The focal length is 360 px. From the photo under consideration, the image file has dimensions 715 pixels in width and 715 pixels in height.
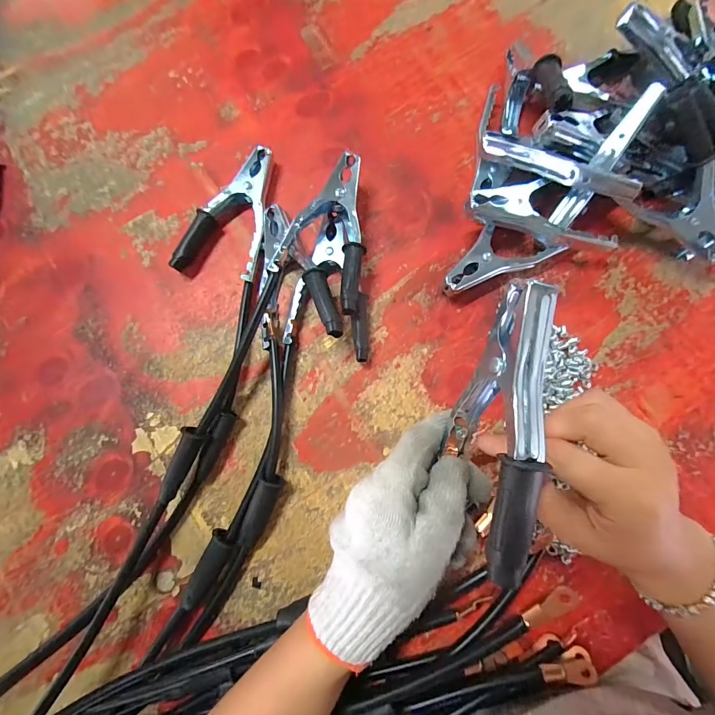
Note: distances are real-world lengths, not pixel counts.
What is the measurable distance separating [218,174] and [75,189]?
0.494 ft

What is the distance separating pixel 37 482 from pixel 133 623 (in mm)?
151

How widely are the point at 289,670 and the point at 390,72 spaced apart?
20.99 inches

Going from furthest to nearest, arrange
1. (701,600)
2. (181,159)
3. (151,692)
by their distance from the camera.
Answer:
(181,159) > (151,692) > (701,600)

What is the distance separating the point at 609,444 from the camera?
181 millimetres

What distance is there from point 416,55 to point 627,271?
0.323m

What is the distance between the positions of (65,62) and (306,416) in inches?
18.92

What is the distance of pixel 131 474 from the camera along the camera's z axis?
32.6 cm

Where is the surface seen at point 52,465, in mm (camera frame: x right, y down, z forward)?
(-278, 99, 330)

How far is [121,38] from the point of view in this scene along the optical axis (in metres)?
0.411

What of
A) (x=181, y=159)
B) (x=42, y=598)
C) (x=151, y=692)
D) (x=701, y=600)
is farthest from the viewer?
(x=181, y=159)

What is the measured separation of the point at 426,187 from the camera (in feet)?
1.212

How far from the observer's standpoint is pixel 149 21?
1.360 feet

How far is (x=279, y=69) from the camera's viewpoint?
0.400 meters

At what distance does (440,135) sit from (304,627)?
44.5 centimetres

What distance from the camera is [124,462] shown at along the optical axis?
32.8 centimetres

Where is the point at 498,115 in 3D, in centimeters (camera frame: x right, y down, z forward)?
(14.6, -25.1, 37.5)

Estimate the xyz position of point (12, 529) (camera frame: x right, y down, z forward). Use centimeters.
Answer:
(-30.7, 15.3, 32.2)

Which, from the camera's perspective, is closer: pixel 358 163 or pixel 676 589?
pixel 676 589

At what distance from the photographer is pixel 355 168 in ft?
1.083

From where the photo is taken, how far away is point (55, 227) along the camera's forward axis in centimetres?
37.0

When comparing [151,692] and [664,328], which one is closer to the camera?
[151,692]

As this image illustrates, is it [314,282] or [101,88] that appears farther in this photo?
[101,88]
